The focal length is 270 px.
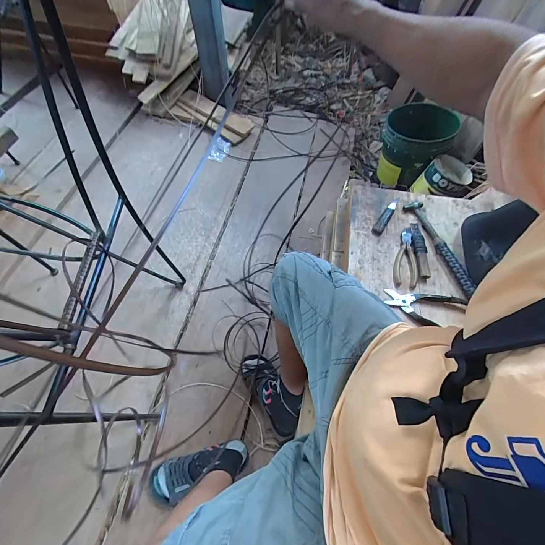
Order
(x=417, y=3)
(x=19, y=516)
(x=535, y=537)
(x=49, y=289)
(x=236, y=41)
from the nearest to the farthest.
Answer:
(x=535, y=537) < (x=19, y=516) < (x=49, y=289) < (x=236, y=41) < (x=417, y=3)

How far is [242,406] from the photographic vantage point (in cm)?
77.5

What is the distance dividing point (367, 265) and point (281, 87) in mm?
1834

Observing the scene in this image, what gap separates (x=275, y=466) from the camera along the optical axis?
0.431 m

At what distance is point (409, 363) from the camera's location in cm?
29.6

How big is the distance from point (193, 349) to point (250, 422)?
279mm

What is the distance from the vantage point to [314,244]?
1132 mm

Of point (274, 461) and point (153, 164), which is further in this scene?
point (153, 164)

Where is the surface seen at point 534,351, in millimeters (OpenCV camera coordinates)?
(164, 50, 172)

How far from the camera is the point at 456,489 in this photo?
18.7 centimetres

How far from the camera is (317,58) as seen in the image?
2322 millimetres

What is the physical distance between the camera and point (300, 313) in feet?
1.752

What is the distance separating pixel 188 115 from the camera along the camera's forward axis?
1363 millimetres

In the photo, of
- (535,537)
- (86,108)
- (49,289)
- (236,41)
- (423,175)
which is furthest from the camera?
(236,41)

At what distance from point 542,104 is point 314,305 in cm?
38.2

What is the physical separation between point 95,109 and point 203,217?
790mm

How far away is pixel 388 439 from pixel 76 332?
18.28 inches

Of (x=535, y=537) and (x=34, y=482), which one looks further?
(x=34, y=482)

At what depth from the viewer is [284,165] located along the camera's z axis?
1.348m

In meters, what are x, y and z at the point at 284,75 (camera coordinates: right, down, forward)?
(0.094, -1.532, 2.156)

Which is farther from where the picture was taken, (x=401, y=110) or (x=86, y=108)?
(x=401, y=110)

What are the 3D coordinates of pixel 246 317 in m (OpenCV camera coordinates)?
(-0.085, 0.149, 0.899)

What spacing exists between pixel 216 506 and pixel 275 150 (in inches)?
53.28
